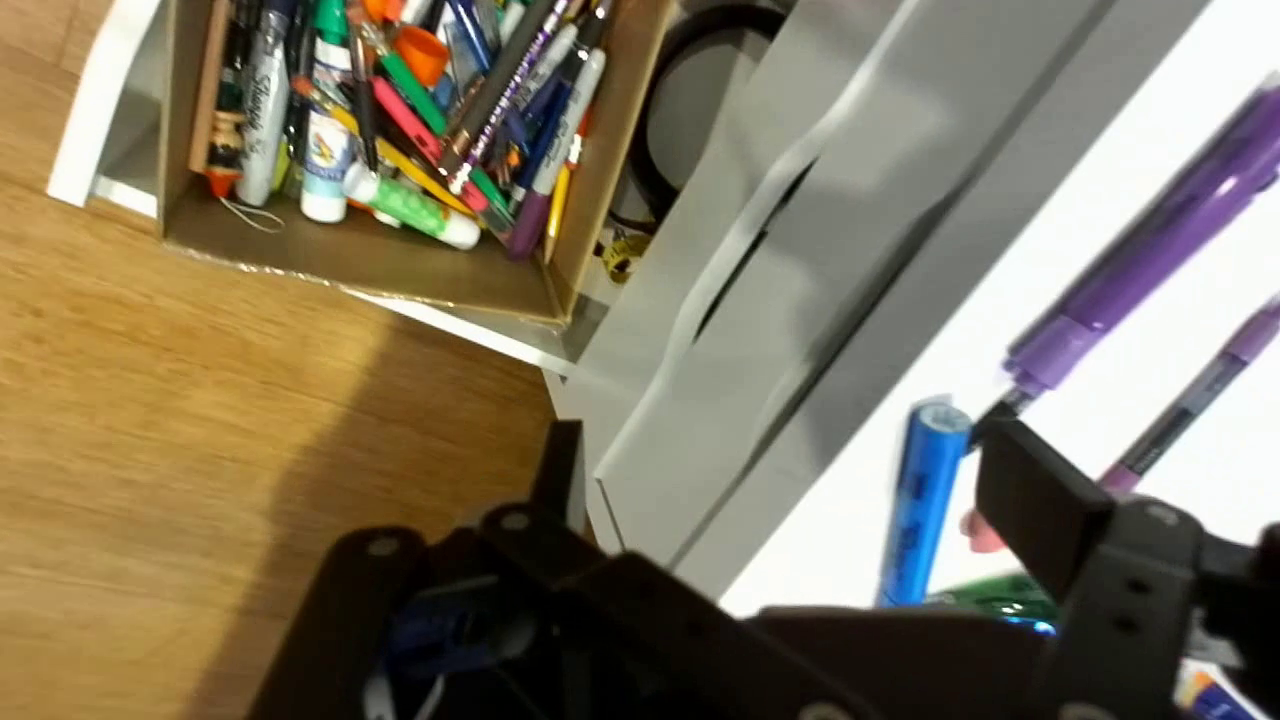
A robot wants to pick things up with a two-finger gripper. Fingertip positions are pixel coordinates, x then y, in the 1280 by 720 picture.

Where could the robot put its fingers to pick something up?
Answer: [[855, 523], [961, 506]]

